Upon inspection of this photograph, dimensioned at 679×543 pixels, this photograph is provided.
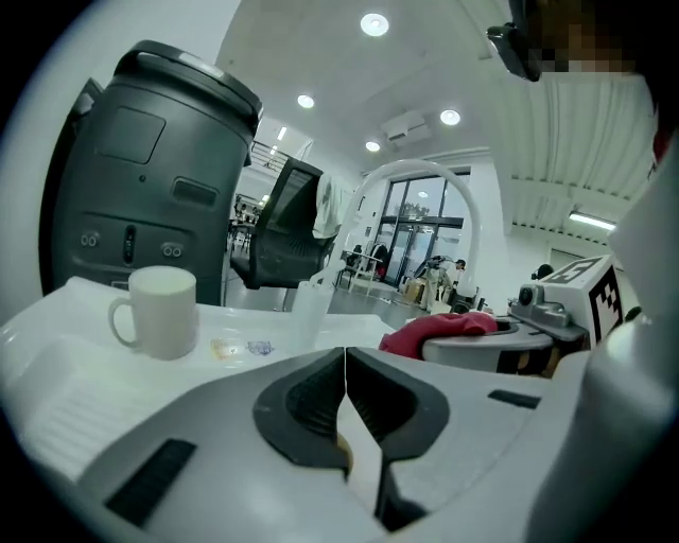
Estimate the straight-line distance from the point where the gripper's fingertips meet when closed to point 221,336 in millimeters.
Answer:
223

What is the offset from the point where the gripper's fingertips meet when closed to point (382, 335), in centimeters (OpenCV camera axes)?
(9.7, 11.2, 27.6)

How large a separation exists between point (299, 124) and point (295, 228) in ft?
20.373

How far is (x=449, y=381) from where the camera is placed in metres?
0.050

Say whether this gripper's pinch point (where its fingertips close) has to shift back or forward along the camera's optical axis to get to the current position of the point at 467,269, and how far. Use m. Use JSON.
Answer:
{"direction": "forward", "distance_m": 0.091}

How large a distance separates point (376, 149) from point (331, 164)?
181.0cm

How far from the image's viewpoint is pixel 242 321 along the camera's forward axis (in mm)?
246

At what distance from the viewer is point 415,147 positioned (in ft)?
14.537

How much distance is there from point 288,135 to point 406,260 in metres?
6.261

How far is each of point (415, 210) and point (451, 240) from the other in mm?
1733

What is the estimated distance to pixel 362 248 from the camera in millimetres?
5976

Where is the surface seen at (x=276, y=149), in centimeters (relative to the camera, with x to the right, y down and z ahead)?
(-241.8, -454.1, 488.1)

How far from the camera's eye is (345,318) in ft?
1.261

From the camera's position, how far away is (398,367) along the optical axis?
0.071 m

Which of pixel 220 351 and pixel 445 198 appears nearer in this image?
pixel 220 351

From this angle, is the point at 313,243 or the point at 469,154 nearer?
the point at 313,243

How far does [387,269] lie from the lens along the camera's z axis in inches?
218.50

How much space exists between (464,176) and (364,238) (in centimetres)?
416.0

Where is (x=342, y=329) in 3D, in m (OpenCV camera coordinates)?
(0.002, 0.138, 0.363)

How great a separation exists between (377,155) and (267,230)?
6755 mm

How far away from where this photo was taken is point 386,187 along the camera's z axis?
6134mm

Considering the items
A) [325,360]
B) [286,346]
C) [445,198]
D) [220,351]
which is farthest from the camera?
[445,198]

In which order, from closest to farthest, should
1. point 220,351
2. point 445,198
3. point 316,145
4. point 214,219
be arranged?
point 220,351 < point 214,219 < point 445,198 < point 316,145

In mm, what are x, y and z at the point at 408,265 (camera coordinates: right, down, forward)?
(2251, -171, 5106)

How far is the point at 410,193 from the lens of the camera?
5.561m

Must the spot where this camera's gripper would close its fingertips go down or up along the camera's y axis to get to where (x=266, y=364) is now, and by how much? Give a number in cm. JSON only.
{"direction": "down", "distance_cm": 8.1}

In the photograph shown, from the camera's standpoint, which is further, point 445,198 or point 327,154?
point 327,154
